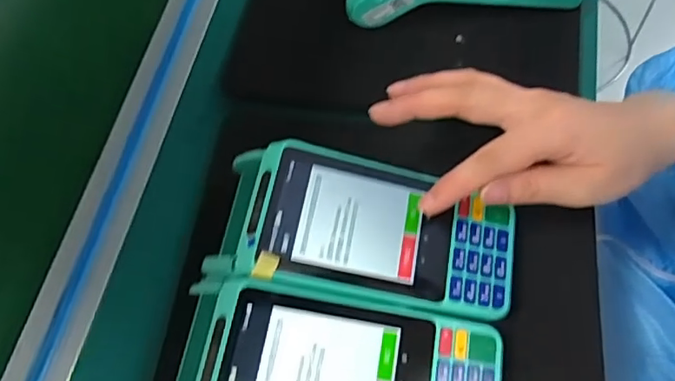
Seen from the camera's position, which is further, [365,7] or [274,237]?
[365,7]

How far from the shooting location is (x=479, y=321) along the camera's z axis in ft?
0.918

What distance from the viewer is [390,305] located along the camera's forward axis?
0.908 ft

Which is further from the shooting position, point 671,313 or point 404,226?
point 671,313

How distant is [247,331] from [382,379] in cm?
7.0

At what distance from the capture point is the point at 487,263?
29.0 centimetres

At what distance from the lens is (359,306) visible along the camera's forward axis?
0.274 m

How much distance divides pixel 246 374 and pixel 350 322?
0.054m

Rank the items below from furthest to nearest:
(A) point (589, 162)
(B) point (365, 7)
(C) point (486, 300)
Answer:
(B) point (365, 7) > (C) point (486, 300) > (A) point (589, 162)

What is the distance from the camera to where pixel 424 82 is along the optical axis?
11.28 inches

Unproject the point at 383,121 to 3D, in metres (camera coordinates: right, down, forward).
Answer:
(0.026, -0.038, 0.285)

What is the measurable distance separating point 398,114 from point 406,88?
18 mm

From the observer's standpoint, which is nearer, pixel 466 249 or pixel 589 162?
pixel 589 162

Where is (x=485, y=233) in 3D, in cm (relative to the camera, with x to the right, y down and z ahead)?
(8.5, 2.5, 29.6)

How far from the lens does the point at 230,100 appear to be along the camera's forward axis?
1.241ft

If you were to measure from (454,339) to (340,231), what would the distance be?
0.082 meters

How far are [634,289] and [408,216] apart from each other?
0.242 m

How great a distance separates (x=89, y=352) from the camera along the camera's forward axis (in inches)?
16.30

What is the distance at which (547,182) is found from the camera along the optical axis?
262mm

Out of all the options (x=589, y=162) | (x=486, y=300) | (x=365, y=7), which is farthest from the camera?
(x=365, y=7)

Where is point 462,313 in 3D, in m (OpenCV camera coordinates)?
(0.068, 0.066, 0.280)

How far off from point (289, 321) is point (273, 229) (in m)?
0.046

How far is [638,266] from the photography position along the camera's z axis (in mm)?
414
